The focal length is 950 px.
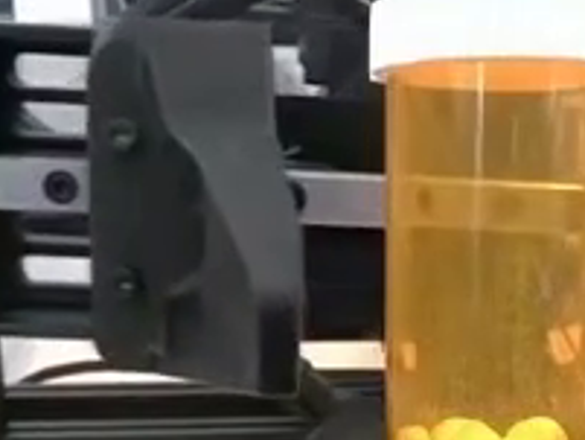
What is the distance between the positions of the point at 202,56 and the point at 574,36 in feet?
0.245

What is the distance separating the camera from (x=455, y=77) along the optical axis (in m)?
0.089

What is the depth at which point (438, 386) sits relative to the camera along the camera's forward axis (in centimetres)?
9.1

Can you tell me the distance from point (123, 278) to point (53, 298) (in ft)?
0.117

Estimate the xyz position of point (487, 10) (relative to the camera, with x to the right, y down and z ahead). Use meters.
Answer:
(0.018, -0.020, 0.087)

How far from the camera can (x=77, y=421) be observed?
2.034ft

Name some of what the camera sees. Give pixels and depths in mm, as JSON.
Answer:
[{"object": "large orange medicine bottle", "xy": [502, 316], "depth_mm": 89}]

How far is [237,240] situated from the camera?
107 mm

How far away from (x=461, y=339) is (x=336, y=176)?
84 mm

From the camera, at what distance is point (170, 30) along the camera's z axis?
15.1cm

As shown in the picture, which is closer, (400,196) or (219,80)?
(400,196)

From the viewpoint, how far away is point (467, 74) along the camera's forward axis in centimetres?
8.8

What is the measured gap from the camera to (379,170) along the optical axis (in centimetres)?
17.5

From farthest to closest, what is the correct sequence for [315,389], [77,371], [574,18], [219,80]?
[77,371]
[315,389]
[219,80]
[574,18]

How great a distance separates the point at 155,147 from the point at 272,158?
26mm

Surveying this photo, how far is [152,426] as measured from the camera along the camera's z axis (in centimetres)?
60.7

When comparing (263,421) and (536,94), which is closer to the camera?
(536,94)

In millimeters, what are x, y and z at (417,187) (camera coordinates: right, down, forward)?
(12, -3, 92)
